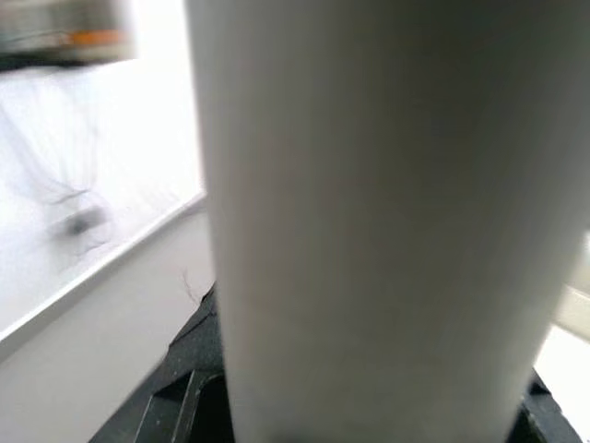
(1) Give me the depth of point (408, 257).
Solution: 3.9 centimetres
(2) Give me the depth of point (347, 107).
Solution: 3.4 centimetres
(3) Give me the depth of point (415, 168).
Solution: 3.6 centimetres
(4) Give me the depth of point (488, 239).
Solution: 3.9 centimetres
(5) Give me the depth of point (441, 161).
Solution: 3.5 centimetres
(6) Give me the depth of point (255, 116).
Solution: 3.7 centimetres
